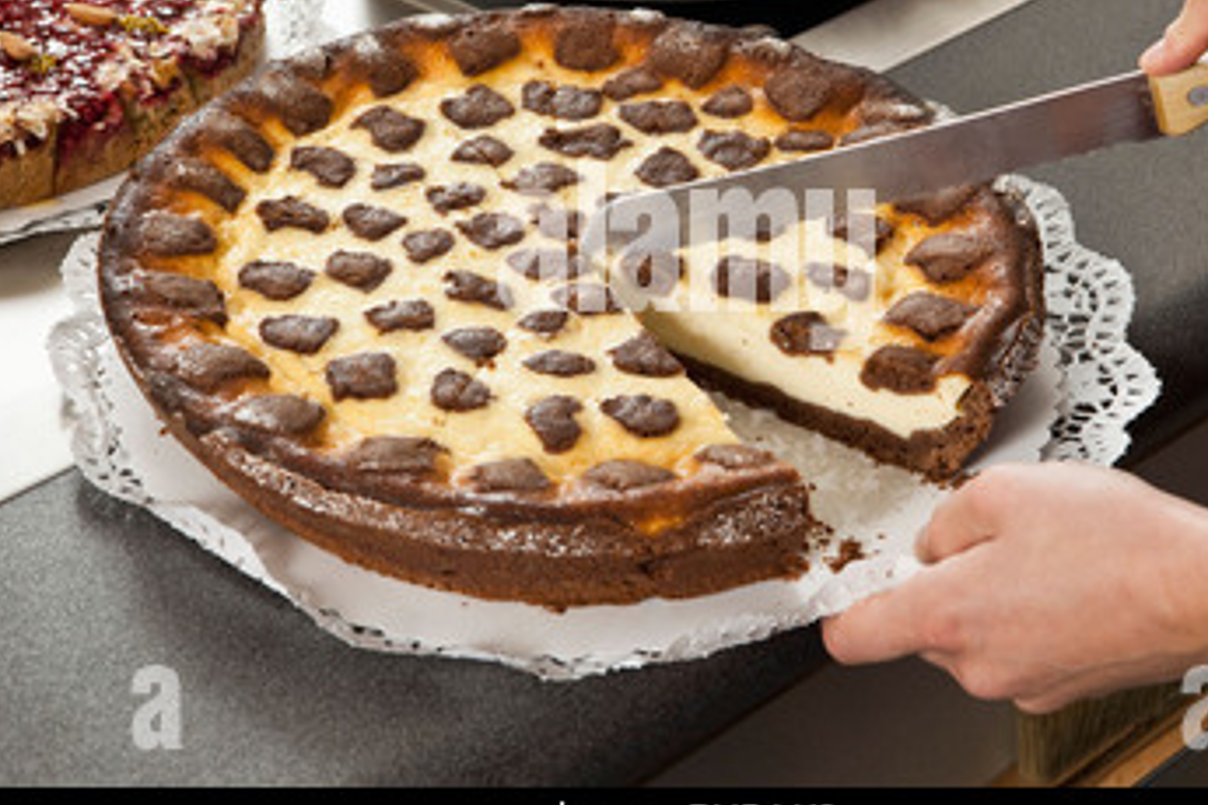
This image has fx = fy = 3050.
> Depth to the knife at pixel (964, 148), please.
93.1cm
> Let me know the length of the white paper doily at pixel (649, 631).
29.4cm
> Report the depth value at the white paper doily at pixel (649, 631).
84.9cm
